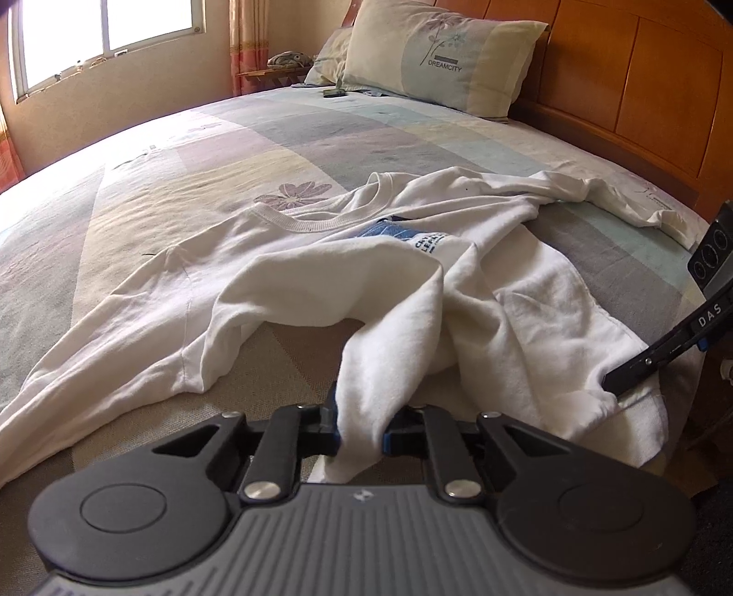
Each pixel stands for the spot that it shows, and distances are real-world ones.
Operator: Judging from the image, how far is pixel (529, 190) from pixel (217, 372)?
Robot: Approximately 0.407 meters
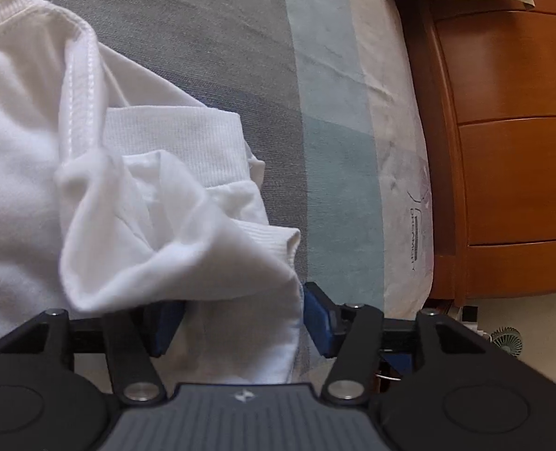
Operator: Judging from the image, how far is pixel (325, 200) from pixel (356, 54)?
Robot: Approximately 0.224 meters
